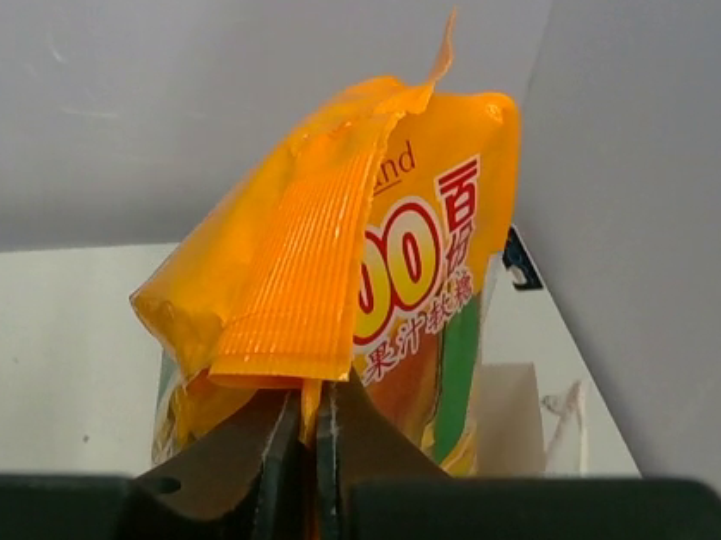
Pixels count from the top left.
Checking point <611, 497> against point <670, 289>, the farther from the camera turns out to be point <670, 289>.
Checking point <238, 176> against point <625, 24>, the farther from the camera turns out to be point <238, 176>.
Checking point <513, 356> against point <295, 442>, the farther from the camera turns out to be point <513, 356>.
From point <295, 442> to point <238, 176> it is 27.8 inches.
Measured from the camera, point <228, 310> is 4.9 inches away.
